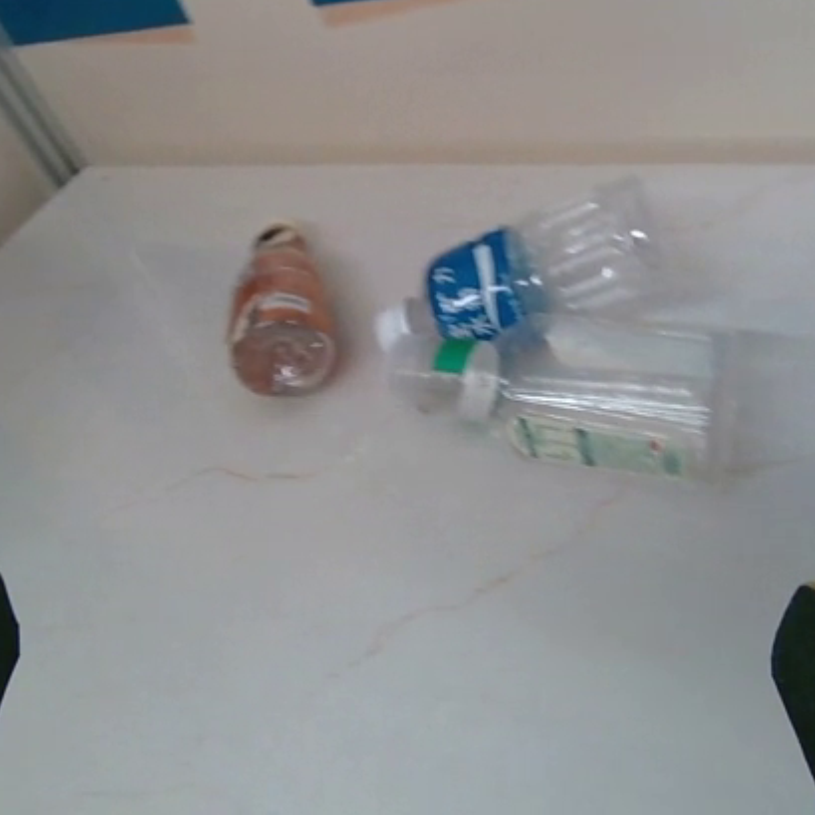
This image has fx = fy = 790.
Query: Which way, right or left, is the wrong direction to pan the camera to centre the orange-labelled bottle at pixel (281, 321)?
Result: right
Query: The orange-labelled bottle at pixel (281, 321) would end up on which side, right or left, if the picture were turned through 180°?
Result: right
